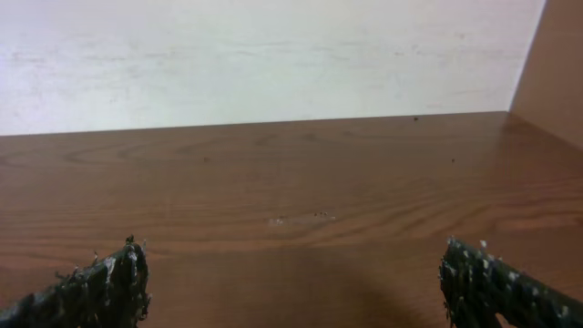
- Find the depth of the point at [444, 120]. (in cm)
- It's roughly 62.1 cm from the lens.
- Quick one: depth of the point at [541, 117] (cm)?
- 58.2 cm, roughly.
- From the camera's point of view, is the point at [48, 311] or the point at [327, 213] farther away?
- That would be the point at [327, 213].
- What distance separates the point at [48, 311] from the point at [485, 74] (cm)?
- approx 75.3 cm
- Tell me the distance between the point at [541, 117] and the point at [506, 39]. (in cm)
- Roughly 17.0 cm in a straight line.
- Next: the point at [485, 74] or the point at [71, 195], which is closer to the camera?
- The point at [71, 195], it seems.
